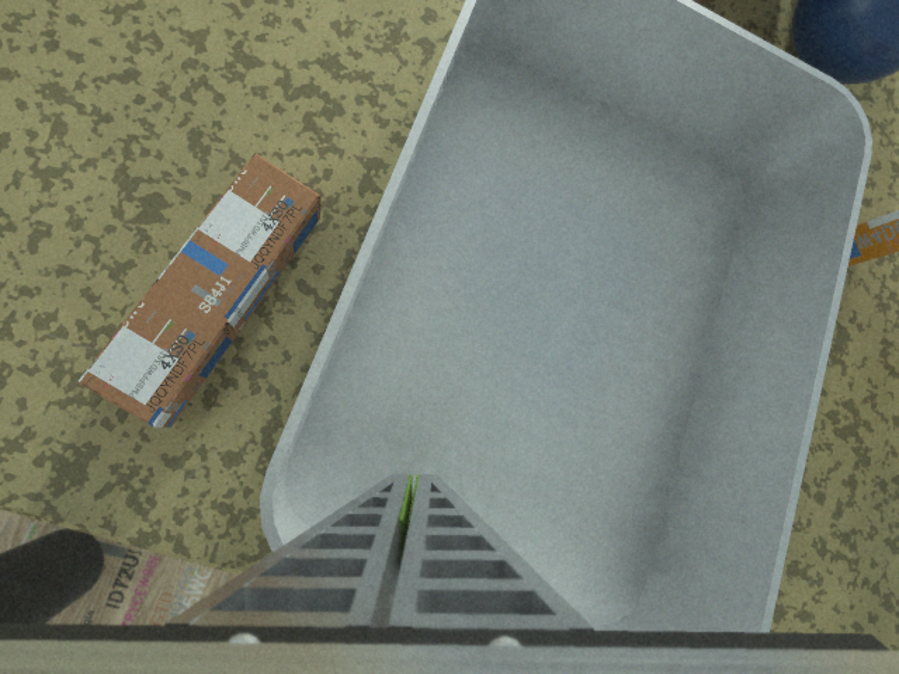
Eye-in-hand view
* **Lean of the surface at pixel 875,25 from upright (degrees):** 28
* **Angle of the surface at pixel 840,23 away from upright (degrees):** 13
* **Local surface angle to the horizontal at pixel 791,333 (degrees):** 90
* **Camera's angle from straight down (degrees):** 16
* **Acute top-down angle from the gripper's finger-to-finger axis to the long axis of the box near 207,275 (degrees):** 60
